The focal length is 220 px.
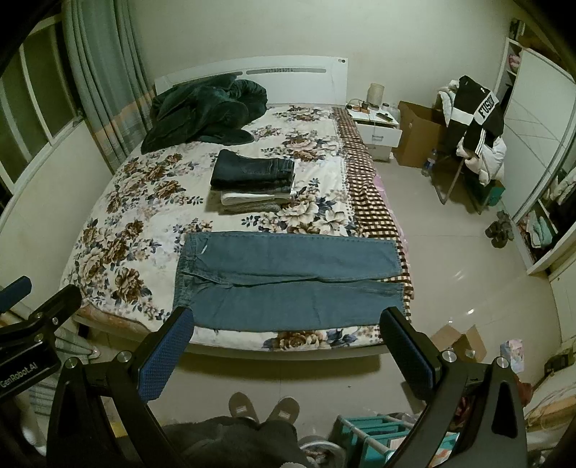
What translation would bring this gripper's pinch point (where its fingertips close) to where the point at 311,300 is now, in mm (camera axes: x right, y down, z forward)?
(85, 150, 595)

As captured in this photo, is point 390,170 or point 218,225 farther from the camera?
point 390,170

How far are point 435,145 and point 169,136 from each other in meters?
2.25

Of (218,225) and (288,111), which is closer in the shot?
(218,225)

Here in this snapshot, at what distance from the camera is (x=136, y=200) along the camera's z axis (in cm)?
100.7

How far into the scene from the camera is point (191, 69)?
4.583 feet

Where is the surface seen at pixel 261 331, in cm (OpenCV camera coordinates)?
(-7.8, 28.2, 68.1)

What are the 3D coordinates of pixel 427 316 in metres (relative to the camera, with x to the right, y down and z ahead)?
(0.853, 0.434, 1.087)

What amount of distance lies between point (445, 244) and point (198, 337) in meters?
1.70

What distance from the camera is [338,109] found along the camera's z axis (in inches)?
63.08

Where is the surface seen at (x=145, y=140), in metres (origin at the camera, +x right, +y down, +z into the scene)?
(-1.047, -0.779, 1.281)

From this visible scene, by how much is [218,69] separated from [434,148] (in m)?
2.11

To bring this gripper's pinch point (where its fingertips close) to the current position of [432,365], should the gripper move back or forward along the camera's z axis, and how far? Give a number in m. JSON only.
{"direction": "back", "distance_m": 0.062}

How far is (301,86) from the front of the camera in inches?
61.61

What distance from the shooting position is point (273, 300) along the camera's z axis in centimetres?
72.9

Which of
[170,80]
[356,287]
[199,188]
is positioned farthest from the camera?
[170,80]

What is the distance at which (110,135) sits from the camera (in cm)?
114.8

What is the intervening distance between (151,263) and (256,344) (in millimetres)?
539

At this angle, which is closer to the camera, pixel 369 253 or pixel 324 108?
pixel 369 253

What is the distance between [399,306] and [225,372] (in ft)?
2.84

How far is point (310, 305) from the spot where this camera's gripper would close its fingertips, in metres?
0.61

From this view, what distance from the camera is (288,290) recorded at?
744 millimetres

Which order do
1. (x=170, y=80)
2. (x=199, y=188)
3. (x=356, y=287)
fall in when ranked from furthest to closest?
(x=170, y=80) → (x=199, y=188) → (x=356, y=287)

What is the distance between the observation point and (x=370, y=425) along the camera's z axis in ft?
2.29

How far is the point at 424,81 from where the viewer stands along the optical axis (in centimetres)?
139.4

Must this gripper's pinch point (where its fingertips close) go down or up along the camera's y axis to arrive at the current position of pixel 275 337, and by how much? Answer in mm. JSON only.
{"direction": "down", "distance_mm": 265}

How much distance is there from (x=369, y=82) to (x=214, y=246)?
76.96 inches
